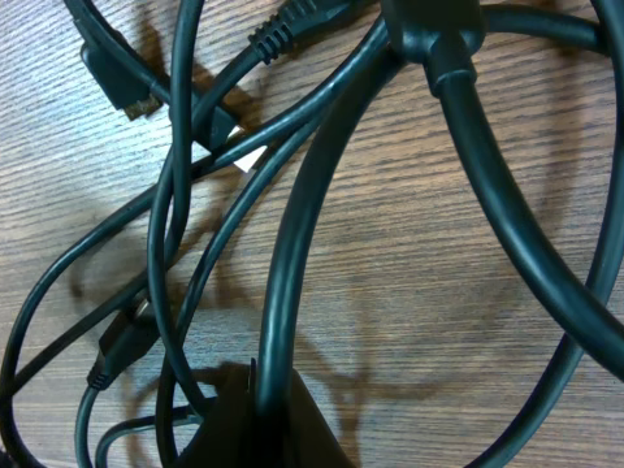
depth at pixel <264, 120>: 0.136 meters
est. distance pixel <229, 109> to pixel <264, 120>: 0.012 meters
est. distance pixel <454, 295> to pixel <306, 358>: 0.059 meters
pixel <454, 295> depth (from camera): 0.140 meters
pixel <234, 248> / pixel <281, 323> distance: 0.087 meters
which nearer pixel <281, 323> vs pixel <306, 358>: Pixel <281, 323>
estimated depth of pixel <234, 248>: 0.154 meters
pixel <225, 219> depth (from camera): 0.144 meters
